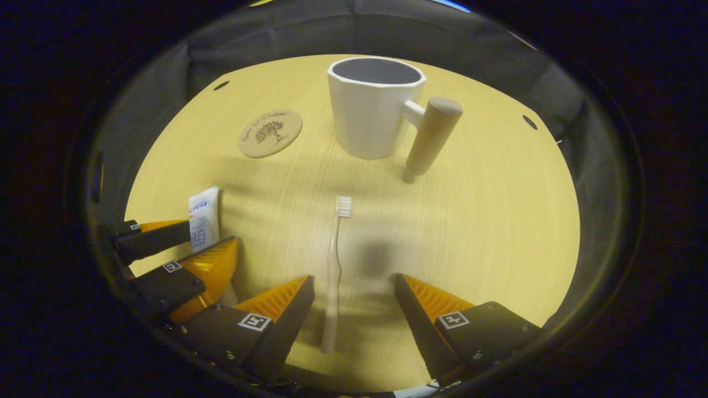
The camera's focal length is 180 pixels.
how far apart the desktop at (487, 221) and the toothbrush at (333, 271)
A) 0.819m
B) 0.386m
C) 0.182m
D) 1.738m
C
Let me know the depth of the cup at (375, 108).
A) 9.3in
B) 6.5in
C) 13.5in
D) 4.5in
D
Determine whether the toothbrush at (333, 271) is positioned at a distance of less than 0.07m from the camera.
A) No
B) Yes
A
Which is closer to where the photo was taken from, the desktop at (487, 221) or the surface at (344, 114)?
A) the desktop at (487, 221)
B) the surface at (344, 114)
B
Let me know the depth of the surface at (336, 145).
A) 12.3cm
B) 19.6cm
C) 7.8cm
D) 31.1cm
B
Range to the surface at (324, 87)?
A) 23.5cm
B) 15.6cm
A
